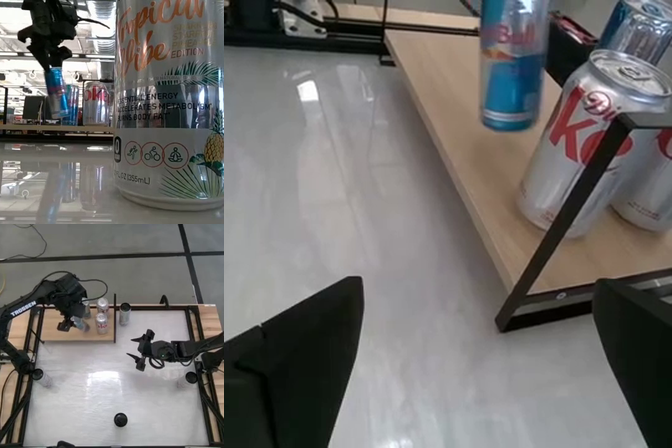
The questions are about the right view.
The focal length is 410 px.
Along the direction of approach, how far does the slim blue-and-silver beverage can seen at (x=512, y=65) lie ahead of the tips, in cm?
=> Approximately 25cm.
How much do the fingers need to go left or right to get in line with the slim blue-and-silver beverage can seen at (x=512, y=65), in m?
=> Estimate: 0.05m to the right.
